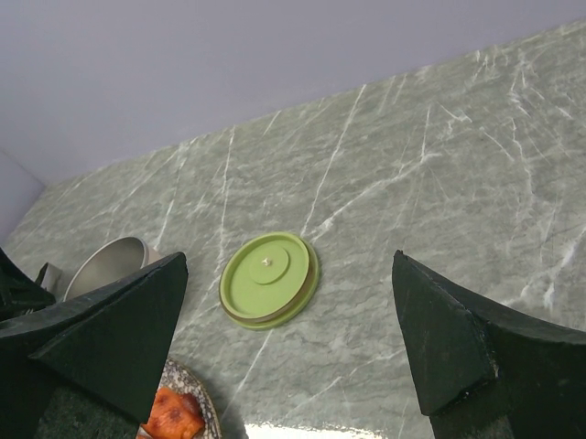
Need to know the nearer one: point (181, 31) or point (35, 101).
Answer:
Point (181, 31).
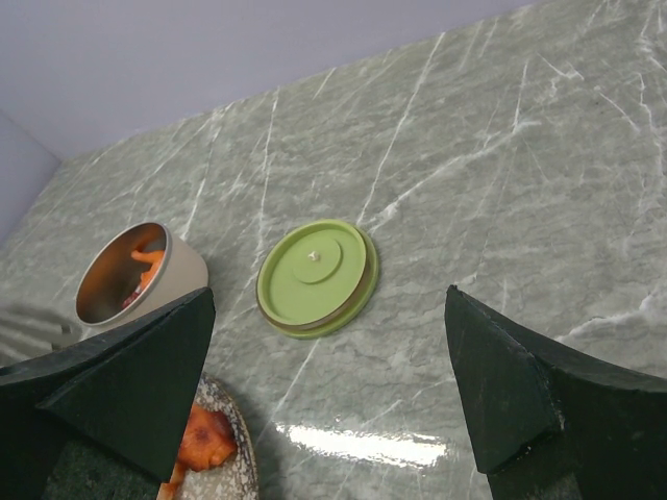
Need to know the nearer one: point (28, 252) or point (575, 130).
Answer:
Point (575, 130).
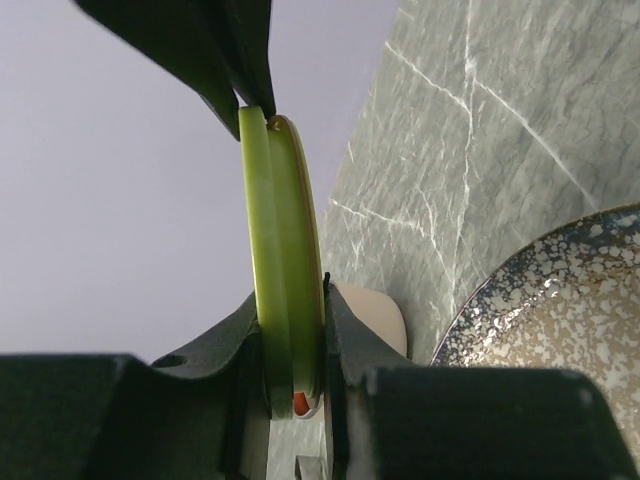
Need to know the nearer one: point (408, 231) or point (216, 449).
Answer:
Point (216, 449).
